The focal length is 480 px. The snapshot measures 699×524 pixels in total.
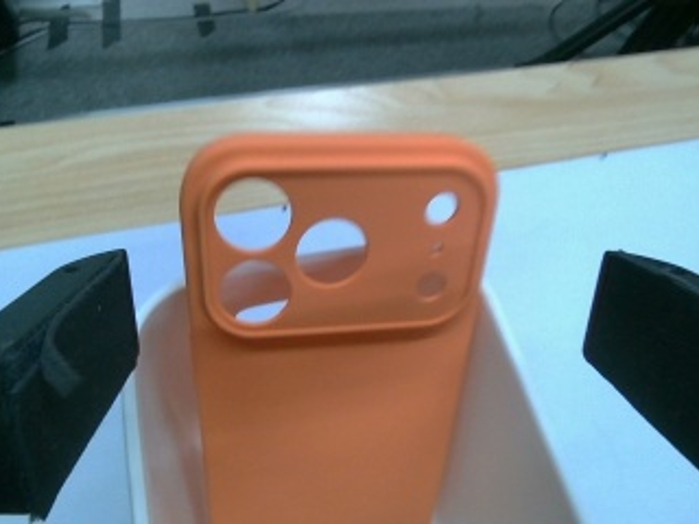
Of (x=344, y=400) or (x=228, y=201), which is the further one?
(x=228, y=201)

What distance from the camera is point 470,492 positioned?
149 millimetres

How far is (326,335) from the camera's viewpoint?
12.2 cm

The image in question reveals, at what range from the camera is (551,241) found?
0.27 m

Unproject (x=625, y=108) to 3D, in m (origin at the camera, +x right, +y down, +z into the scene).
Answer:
(0.202, -0.113, 0.364)

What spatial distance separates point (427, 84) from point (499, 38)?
1318mm

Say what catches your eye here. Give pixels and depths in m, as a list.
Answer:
- orange phone case (339, 328): 0.120 m

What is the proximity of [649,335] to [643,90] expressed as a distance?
0.37 meters

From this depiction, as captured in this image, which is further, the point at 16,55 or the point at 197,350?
the point at 16,55

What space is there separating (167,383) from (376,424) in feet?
0.20

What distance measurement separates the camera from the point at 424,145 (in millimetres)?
106

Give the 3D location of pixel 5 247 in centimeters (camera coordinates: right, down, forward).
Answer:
(-18.5, -0.8, 23.9)

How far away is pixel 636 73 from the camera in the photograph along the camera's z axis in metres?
0.39

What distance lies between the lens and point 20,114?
3.693ft

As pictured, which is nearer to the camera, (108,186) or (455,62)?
(108,186)

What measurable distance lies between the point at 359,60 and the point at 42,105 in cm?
85.9

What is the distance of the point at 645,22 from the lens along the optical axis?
52.63 inches

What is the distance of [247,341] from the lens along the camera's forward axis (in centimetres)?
11.8
